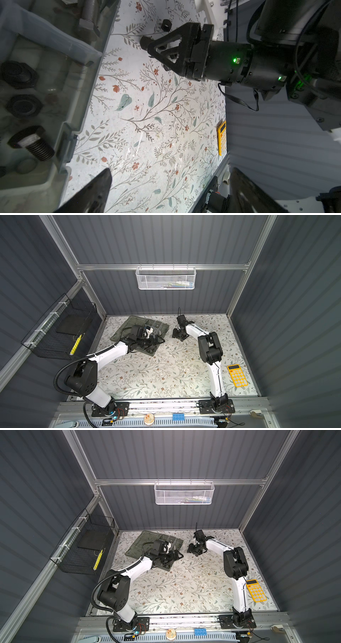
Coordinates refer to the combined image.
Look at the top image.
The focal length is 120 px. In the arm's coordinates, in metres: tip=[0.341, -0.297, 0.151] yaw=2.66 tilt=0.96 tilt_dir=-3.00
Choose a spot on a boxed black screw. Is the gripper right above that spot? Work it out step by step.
Boxed black screw: pixel (33, 143)
Where the gripper would land: (102, 145)
Offset right in the picture ≈ -0.069 m
Offset up in the picture ≈ 0.018 m
Picture right, in the arm's axes = (cos(yaw), sin(yaw)) = (cos(2.66), sin(2.66)) = (-0.886, 0.463)
Picture up, in the arm's axes = (-sin(yaw), cos(yaw)) = (-0.463, -0.886)
Move = offset right × picture right + offset up × picture up = -0.069 × (-0.886, 0.463) + 0.018 × (-0.463, -0.886) = (0.053, -0.048) m
Goal = tip + move = (0.341, -0.297) + (0.053, -0.048) = (0.394, -0.345) m
Length of the move = √(0.053² + (-0.048)²) = 0.072 m
Lined up (within 0.02 m)? 0.072 ≥ 0.02, so no
